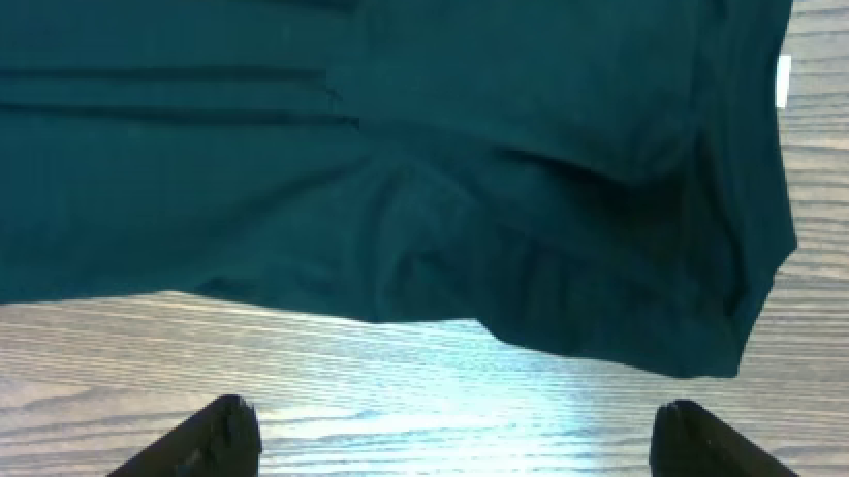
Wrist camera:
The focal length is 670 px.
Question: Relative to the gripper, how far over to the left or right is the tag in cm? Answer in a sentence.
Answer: Measured left/right from the fingertips, the tag sits 16.5 centimeters to the right.

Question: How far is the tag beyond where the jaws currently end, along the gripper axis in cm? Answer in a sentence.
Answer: Moving straight along its axis, the tool tip reaches the level of the tag after 25.9 centimeters.

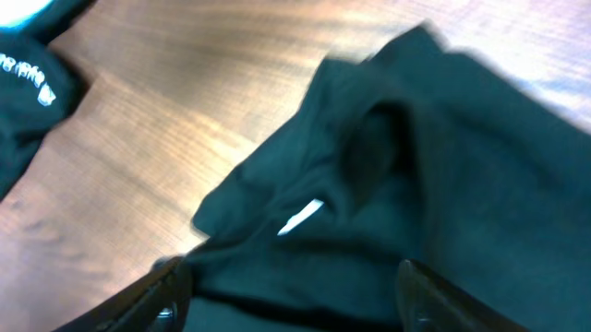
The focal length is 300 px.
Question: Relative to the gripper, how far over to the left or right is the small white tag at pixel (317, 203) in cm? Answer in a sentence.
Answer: Measured left/right from the fingertips, the small white tag at pixel (317, 203) sits 1.6 centimeters to the right.

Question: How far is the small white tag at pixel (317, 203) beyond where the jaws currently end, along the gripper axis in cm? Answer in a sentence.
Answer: Moving straight along its axis, the tool tip reaches the level of the small white tag at pixel (317, 203) after 10.8 centimeters.

